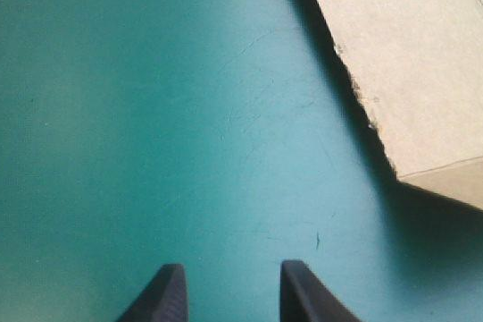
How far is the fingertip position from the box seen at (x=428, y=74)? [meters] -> 0.176 metres.
